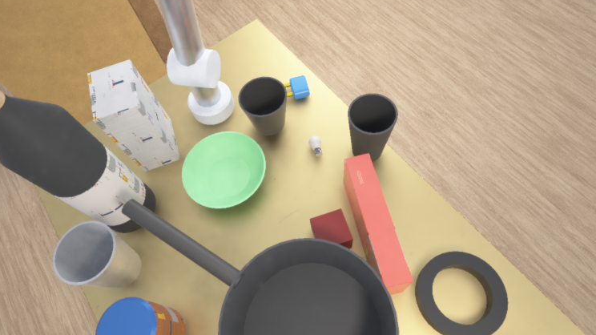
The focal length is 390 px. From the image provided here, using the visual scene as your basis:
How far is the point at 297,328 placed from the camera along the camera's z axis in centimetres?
53.6

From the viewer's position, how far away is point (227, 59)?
2.508 feet

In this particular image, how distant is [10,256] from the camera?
1.489m

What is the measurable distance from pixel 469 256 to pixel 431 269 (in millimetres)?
56

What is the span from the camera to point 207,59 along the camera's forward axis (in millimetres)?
584

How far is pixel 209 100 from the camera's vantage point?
0.660 metres

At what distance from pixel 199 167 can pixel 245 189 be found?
8.8cm

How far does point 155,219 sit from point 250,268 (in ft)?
0.433

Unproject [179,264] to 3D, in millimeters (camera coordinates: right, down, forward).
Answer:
(-180, 148, 592)

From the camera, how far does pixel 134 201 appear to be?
49.0 cm

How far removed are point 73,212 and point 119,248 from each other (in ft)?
0.624

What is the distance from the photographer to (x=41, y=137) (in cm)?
40.5

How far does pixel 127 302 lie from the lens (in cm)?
46.5

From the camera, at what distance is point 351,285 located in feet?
1.821

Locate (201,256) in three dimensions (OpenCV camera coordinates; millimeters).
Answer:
(-116, 106, 469)

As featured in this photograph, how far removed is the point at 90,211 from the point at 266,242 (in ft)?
0.822

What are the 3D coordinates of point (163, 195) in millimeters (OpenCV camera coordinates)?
(-225, 47, 646)

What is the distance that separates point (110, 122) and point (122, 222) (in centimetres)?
15.3
